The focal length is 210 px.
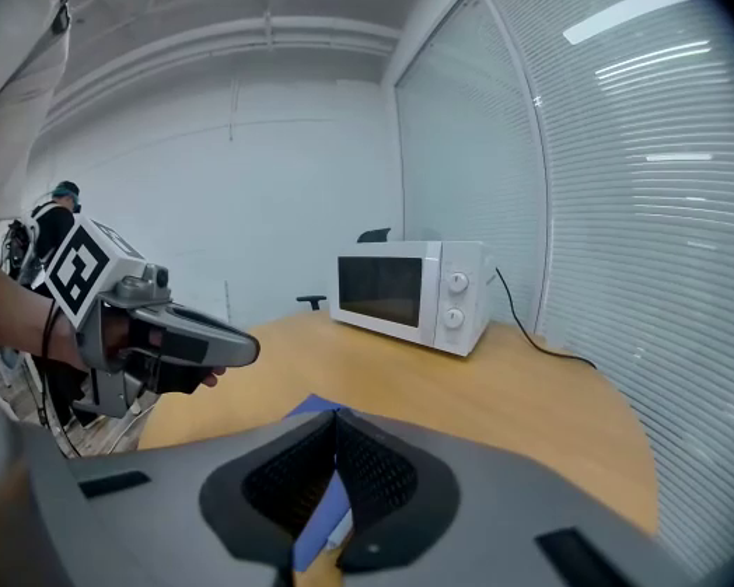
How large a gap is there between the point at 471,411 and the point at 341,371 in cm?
24.6

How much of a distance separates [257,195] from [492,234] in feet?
5.351

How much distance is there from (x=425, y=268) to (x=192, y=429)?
0.519m

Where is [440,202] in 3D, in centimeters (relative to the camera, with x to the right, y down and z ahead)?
(43.5, -53.0, 117.9)

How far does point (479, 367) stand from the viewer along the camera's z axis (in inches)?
16.46

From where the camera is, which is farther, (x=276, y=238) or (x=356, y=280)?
(x=276, y=238)

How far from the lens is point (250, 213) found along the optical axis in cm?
149.1

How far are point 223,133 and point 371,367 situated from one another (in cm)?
209.3

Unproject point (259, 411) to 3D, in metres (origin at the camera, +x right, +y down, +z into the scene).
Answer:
(-0.165, 0.186, 0.278)

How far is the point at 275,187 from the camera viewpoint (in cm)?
150.7

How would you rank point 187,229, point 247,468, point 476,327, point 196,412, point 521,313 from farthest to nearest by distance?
point 187,229
point 521,313
point 476,327
point 196,412
point 247,468

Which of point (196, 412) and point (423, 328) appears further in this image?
point (423, 328)

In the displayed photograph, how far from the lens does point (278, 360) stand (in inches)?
17.13

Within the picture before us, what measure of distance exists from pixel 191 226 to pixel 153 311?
1.866 meters

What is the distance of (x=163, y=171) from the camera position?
119.0 centimetres

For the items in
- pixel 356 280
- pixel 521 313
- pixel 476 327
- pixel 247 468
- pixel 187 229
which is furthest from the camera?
pixel 187 229

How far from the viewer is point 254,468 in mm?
47

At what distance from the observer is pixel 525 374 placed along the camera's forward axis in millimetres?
379

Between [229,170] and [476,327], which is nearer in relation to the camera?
[476,327]

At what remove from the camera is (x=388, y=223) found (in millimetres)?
1785

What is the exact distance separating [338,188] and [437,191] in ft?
2.726

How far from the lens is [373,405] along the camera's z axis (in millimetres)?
310

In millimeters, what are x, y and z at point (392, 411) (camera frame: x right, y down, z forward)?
(43, 179, 298)
